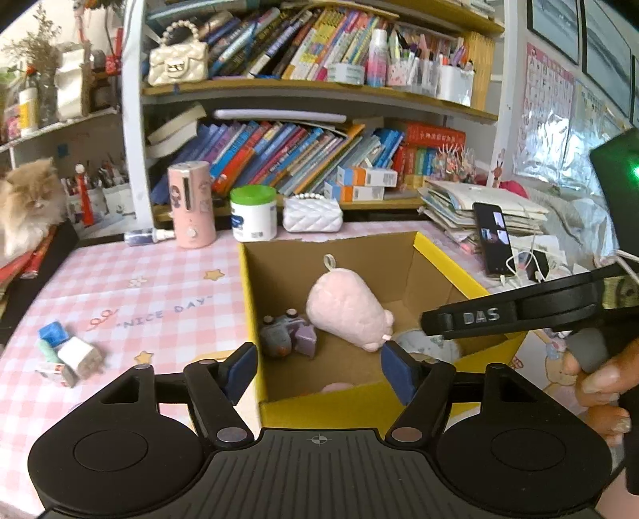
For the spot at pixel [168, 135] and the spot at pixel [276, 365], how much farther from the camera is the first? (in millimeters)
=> 209
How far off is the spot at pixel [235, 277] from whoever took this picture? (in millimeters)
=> 483
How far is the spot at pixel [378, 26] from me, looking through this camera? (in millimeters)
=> 535
